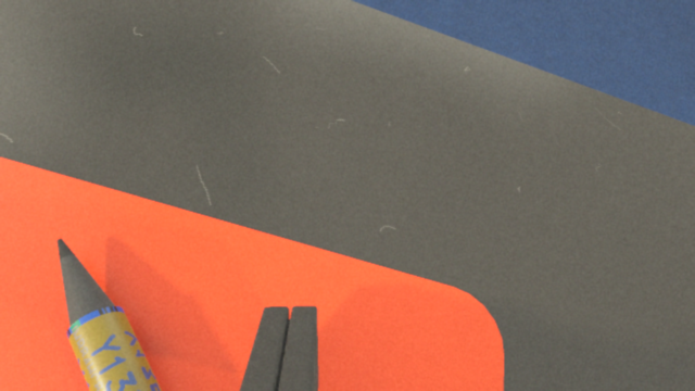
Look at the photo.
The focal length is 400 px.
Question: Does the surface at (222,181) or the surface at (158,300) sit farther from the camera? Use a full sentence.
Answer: As for the surface at (222,181) and the surface at (158,300), the farther away is the surface at (222,181).

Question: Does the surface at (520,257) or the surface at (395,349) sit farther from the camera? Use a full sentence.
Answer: As for the surface at (520,257) and the surface at (395,349), the farther away is the surface at (520,257).

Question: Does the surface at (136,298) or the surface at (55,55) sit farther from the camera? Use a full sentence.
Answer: As for the surface at (136,298) and the surface at (55,55), the farther away is the surface at (55,55).

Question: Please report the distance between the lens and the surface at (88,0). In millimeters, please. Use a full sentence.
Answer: The distance between the lens and the surface at (88,0) is 181 millimetres.

